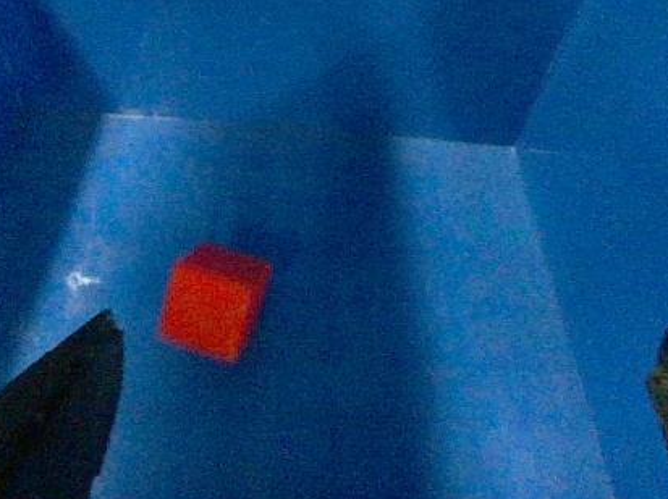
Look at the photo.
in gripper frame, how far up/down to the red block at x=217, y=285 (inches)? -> You'd move 3.8 in down.
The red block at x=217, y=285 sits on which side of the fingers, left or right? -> Left, that's it.
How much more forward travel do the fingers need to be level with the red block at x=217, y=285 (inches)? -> Approx. 5.3 in.
